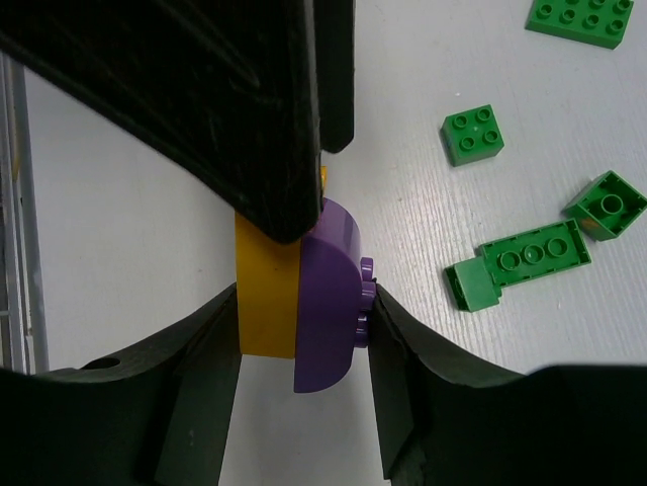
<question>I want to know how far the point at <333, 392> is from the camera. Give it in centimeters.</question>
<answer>Around 27.8cm.</answer>
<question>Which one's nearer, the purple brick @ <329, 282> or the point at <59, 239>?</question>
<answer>The purple brick @ <329, 282>.</answer>
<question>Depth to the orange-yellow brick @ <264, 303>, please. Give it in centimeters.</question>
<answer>Around 12.2cm.</answer>
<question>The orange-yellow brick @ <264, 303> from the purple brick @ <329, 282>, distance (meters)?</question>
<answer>Around 0.021m.</answer>
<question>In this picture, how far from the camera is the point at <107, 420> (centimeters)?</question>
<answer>Around 5.3cm.</answer>
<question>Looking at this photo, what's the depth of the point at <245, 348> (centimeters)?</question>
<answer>Around 13.0cm.</answer>
